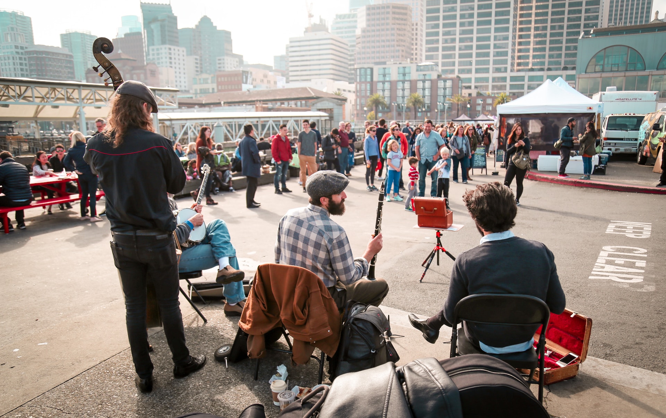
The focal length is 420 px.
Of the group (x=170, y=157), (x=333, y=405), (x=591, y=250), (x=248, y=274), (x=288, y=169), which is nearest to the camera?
(x=333, y=405)

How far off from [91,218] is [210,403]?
725cm

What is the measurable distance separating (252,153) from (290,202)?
160cm

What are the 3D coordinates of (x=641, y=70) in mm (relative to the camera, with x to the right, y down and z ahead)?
(40043, -18029, 54062)

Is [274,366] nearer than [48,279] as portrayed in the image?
Yes

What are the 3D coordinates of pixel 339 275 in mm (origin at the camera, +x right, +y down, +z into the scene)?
(47, 487, 3039)

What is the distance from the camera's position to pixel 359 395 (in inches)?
45.9

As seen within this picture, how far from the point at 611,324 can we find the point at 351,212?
19.5 ft

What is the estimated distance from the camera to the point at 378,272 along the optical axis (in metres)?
5.56

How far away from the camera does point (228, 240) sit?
4262mm

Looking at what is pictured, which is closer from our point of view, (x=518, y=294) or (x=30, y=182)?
(x=518, y=294)

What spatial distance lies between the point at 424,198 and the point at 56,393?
417 cm

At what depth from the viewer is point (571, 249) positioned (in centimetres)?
657

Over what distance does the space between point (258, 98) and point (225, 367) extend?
74643mm

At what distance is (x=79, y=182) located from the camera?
8727mm

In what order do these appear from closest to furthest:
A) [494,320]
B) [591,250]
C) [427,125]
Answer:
[494,320], [591,250], [427,125]

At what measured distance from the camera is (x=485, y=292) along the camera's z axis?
235 centimetres

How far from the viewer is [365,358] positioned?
2725 mm

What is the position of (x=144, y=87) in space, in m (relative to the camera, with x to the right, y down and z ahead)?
(-1.31, -0.85, 2.90)

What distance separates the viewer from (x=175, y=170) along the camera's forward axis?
9.59 ft

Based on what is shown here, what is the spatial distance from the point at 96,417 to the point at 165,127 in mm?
35083

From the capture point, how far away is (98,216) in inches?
359

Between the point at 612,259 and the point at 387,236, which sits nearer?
the point at 612,259
